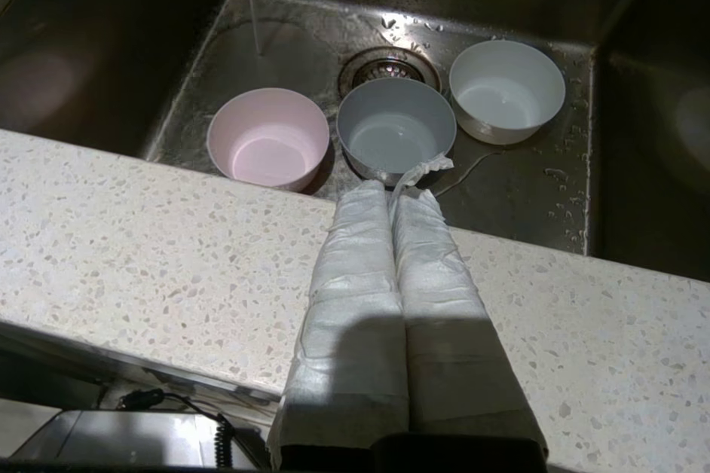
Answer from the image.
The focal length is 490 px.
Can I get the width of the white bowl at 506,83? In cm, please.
11.5 centimeters
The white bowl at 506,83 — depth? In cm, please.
54.0 centimeters
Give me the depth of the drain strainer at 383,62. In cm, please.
58.1 centimeters
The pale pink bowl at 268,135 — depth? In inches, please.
20.8 inches
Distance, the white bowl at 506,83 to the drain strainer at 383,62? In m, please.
0.145 meters
